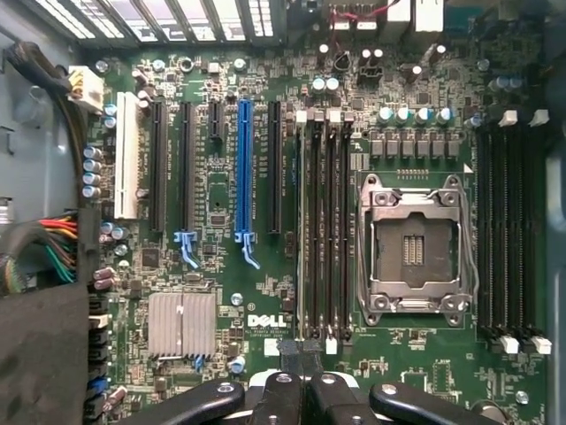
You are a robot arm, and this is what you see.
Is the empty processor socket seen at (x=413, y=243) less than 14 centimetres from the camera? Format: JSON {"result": false}
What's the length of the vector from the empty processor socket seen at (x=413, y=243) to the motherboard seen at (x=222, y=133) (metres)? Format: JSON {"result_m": 0.152}
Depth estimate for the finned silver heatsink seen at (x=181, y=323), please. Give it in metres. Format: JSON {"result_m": 0.235}
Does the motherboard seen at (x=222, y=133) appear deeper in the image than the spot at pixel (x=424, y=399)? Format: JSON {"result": true}
